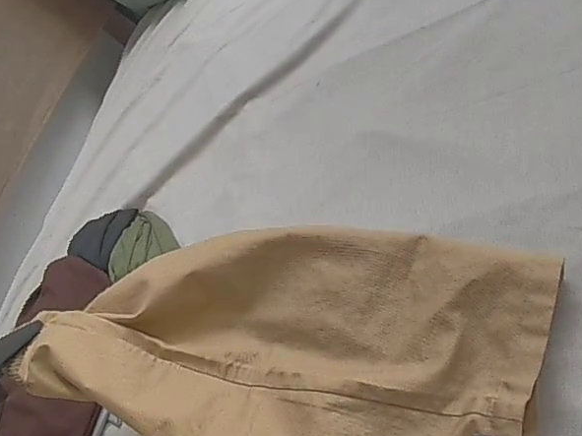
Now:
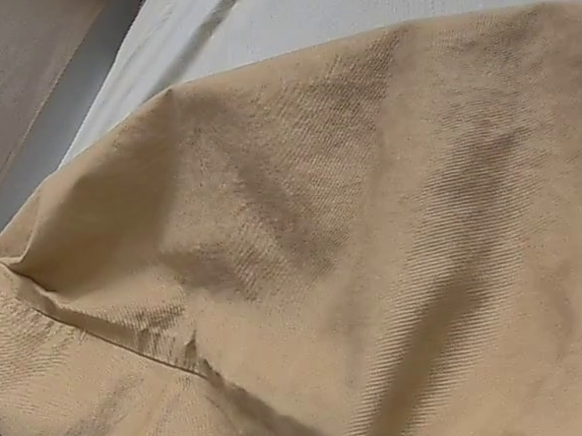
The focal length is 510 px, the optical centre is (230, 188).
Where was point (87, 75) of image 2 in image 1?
[71, 112]
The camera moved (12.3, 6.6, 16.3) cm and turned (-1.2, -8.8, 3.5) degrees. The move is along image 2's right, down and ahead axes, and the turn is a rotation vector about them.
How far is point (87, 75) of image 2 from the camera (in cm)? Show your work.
Same point in image 1: (71, 112)
Lens distortion: small
Without the rotation = (71, 112) rotated by (1.2, 8.8, -3.5) degrees = (149, 111)
Disparity in x = 149 - 87 = 62 px
Pixels from centre = 149 - 230 = -81 px
Depth = (focal length · move right - pixels from centre · move ahead) / disparity = (510 · 12.3 - (-81) · 16.3) / 62 = (6273 - (-1320.3)) / 62 = 7593.3 / 62 = 122.5 cm
